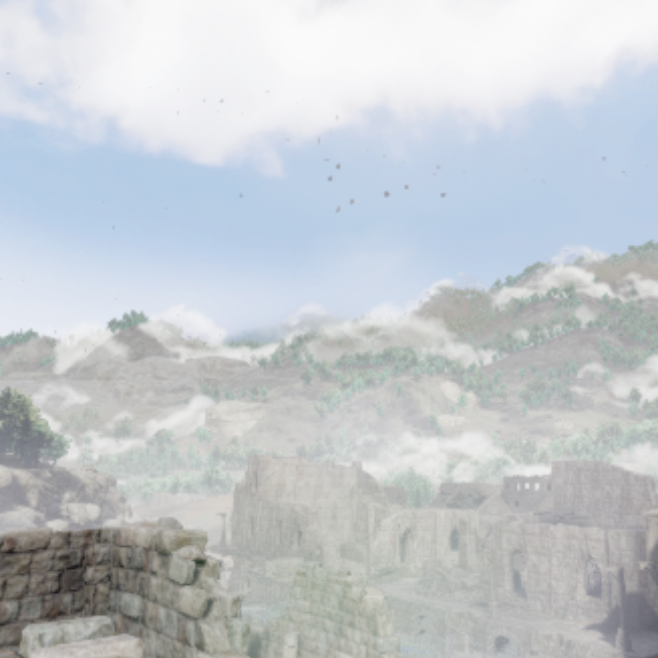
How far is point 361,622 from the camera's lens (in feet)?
69.2

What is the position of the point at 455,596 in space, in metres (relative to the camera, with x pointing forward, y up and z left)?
(53.05, -22.57, -10.80)

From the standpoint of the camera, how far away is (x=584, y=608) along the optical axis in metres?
45.0

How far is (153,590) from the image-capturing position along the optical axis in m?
11.9

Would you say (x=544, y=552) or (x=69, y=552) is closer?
(x=69, y=552)

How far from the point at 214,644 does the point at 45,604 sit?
4.41 metres

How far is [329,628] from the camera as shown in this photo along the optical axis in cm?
2225

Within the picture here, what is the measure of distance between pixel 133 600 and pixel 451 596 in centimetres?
4679

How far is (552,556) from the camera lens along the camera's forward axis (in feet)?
156

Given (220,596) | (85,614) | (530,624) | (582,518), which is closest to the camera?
(220,596)

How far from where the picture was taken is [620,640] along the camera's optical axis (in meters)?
37.4

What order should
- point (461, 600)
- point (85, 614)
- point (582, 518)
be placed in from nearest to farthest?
point (85, 614)
point (461, 600)
point (582, 518)

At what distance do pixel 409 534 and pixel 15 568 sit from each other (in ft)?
215

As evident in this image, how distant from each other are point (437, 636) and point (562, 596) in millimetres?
9697

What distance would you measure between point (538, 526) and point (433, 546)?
87.0 ft

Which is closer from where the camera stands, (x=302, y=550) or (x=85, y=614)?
(x=85, y=614)

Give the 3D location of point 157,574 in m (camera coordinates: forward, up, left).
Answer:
(11.88, -4.50, 3.07)

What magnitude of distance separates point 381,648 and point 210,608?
11313mm

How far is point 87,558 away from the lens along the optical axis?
1345cm

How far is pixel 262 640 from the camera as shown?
2492cm

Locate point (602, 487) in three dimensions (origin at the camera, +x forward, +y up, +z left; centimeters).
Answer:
(6629, -1702, -2922)

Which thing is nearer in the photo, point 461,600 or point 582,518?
point 461,600

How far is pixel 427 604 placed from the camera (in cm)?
5023
